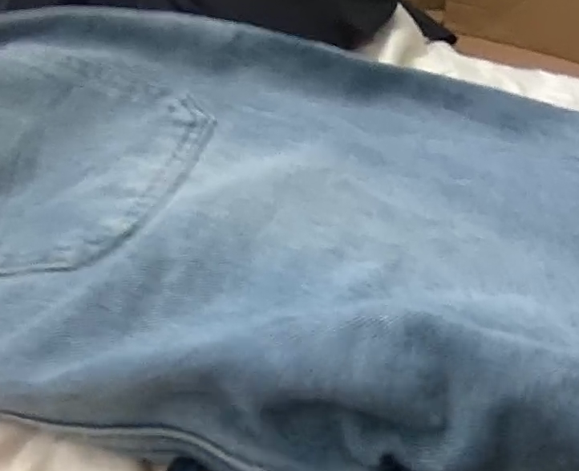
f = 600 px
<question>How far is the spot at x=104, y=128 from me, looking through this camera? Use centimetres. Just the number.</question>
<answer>26.8</answer>
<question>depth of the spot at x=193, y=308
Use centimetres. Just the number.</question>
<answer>17.4</answer>
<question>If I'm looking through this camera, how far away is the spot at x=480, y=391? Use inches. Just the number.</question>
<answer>4.9</answer>
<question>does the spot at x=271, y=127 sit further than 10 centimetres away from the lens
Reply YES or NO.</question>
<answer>YES</answer>
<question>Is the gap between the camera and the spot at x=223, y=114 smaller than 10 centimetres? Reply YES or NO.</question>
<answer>NO</answer>
